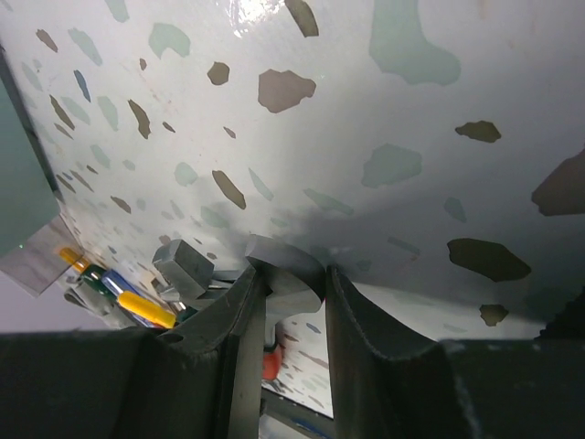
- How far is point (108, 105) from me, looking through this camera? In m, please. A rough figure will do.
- around 0.16 m
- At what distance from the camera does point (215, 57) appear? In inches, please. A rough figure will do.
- around 4 in
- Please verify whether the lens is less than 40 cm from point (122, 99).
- yes
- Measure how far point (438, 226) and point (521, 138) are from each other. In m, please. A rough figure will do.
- around 0.03 m
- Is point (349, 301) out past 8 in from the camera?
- no
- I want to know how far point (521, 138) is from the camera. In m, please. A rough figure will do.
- around 0.07 m
